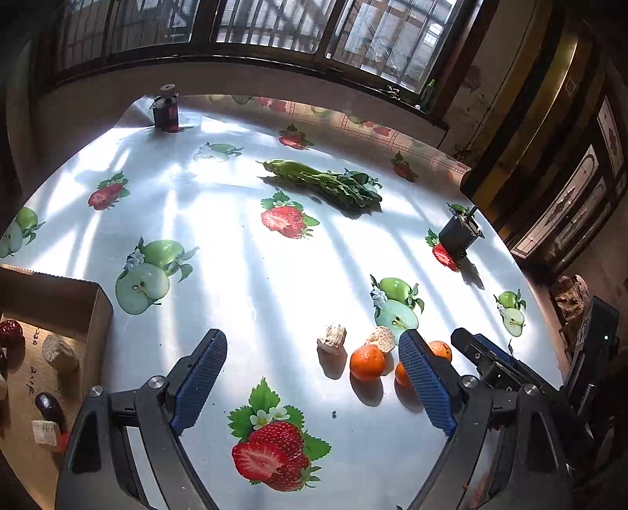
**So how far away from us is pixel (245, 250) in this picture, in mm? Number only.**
247

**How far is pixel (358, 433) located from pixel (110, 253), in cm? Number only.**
29.9

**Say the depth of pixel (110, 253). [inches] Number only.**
7.5

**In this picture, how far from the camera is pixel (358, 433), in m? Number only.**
0.162

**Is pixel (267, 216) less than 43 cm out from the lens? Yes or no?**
yes

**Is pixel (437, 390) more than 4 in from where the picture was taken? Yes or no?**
no

